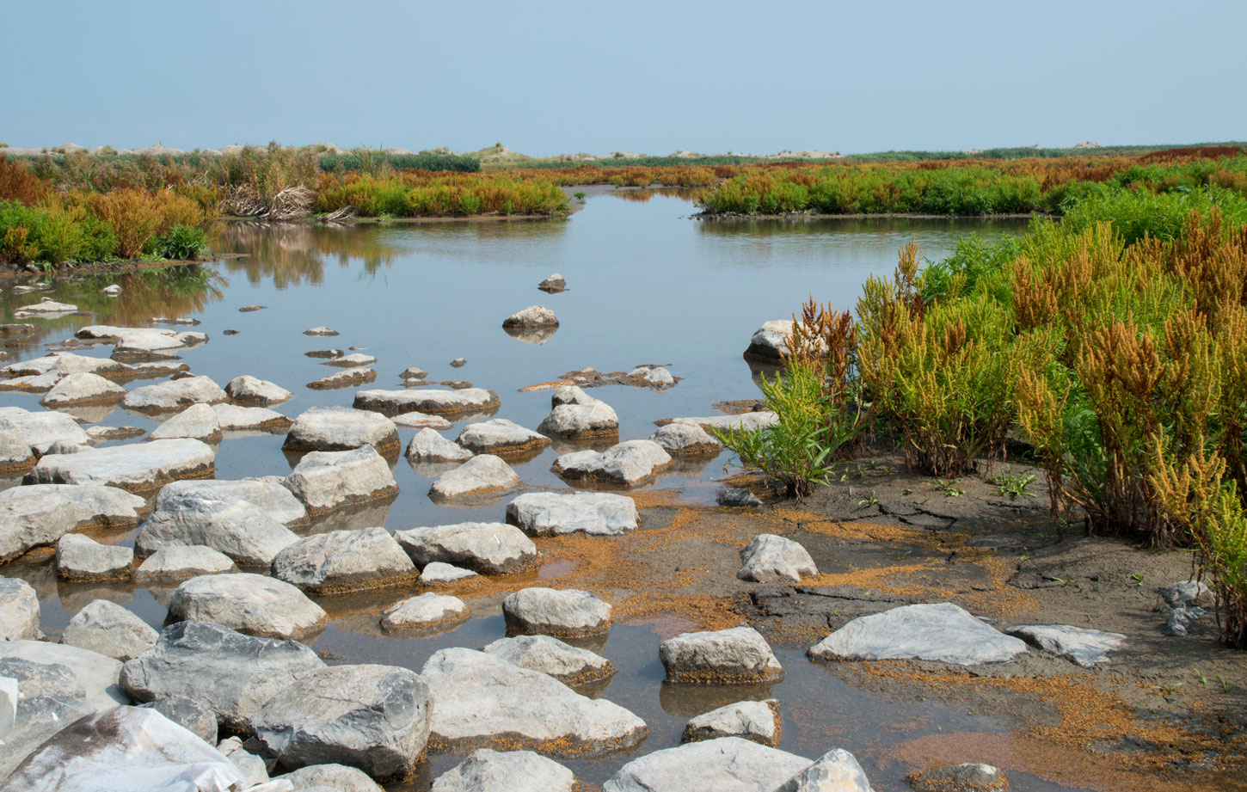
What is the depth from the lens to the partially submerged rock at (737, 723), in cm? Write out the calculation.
Opposite edges: (686, 723), (782, 727)
Physical span across the line of sight: about 35.1 cm
Span in pixels = sqrt((782 - 686)^2 + (727 - 723)^2) = 96 px
Focal length: about 1010 px
Depth = focal length * physical span / span in pixels = 1010 * 35.1 / 96 = 369.3 cm
